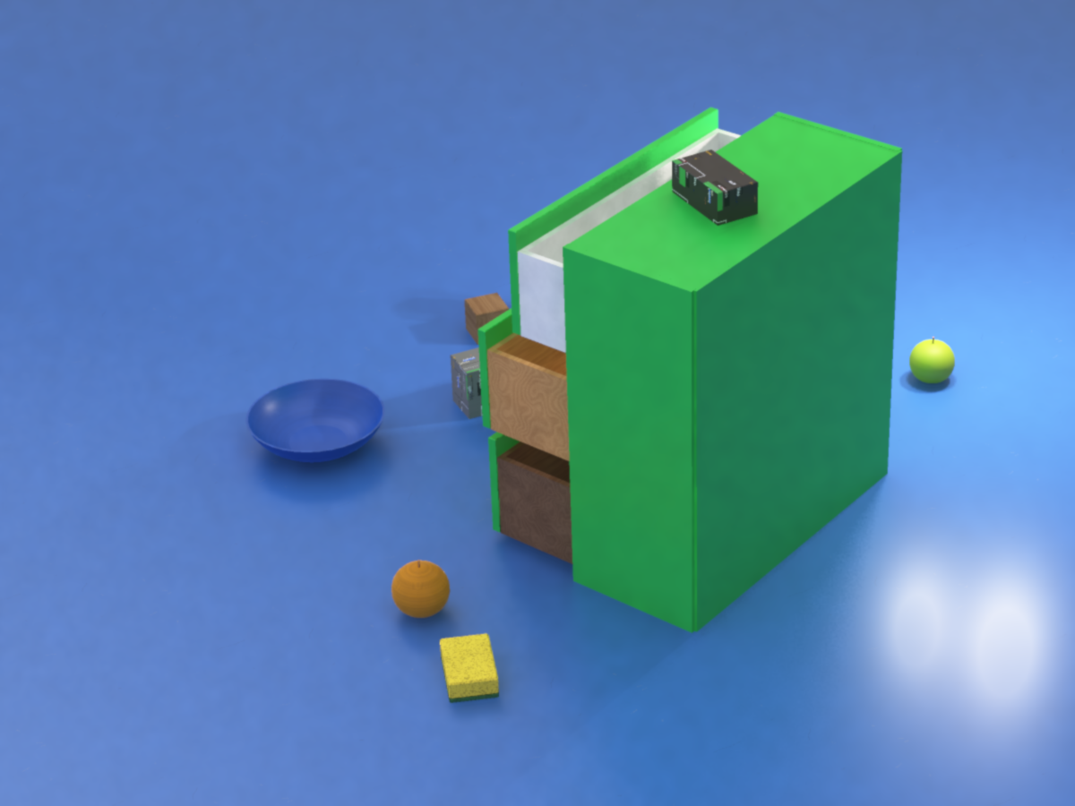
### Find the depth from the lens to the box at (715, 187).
around 3.06 m

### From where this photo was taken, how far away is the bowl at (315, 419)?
around 3.64 m

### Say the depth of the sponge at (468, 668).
around 3.10 m

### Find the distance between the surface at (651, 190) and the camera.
around 3.30 m

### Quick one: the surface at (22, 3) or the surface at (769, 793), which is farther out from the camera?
the surface at (22, 3)

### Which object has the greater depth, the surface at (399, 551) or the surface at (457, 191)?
the surface at (457, 191)

